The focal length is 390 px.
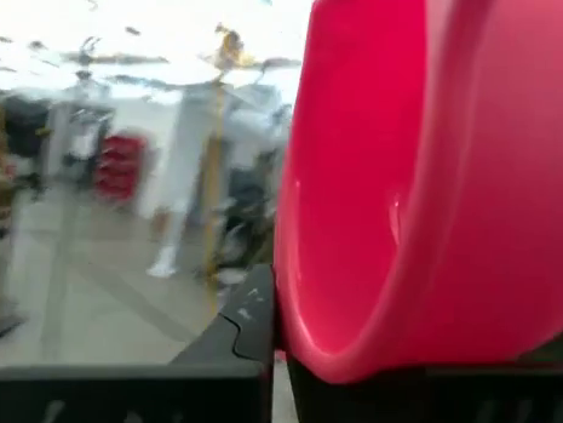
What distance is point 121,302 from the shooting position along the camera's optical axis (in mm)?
3458

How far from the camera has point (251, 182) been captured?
15.404 feet

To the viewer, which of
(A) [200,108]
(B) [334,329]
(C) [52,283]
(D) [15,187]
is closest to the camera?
(B) [334,329]

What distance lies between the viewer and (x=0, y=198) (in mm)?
2461

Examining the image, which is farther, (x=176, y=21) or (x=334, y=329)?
(x=176, y=21)

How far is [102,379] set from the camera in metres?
0.034

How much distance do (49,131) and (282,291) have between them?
9.206ft

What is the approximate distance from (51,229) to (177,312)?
1.977 meters

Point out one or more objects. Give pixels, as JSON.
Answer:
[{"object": "glossy red bowl", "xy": [461, 175]}]

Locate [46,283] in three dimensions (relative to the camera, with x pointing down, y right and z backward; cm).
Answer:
(63.8, -209.4, -330.4)

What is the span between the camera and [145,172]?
15.386 feet

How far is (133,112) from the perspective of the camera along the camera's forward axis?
4.485 metres

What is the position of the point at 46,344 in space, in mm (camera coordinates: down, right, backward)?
(897, -1579, -2484)

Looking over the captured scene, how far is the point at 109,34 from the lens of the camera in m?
3.951

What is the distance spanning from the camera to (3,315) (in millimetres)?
2524

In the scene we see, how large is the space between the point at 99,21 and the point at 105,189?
1871 millimetres

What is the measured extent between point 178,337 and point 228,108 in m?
2.722

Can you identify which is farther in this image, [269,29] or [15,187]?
[269,29]
